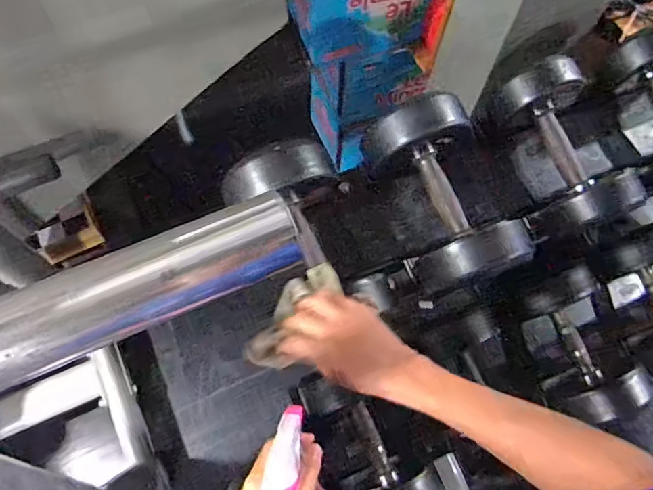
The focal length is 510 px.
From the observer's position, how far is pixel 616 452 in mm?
439

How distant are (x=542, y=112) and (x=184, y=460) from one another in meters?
1.296

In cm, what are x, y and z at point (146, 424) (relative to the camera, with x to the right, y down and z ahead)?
(-49.9, 49.7, 140.8)

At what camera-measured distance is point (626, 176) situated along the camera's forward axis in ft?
2.290

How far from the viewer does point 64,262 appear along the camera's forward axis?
1314 mm

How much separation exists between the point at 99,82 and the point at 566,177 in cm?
79.6

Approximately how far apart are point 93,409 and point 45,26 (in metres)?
1.129

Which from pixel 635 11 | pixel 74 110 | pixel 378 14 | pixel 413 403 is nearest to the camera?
pixel 413 403

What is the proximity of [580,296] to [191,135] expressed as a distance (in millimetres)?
1205

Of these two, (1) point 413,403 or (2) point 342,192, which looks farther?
(2) point 342,192

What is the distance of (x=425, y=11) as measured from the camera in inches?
48.49

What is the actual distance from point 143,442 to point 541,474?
1.136 m

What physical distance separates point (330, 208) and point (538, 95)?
360mm

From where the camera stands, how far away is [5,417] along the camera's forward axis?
1.298 m

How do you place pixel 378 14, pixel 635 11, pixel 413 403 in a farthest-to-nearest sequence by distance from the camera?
pixel 378 14 > pixel 635 11 > pixel 413 403

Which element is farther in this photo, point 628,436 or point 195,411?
point 195,411

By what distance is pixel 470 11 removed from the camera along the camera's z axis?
1047 mm

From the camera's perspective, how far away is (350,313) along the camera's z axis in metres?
0.535

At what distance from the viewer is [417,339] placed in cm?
91.9

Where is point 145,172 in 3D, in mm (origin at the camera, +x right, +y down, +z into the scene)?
(-556, -221, 1560)

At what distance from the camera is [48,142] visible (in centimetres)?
92.7

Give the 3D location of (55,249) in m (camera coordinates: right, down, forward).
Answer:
(-0.688, 0.011, 1.292)

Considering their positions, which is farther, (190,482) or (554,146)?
(190,482)
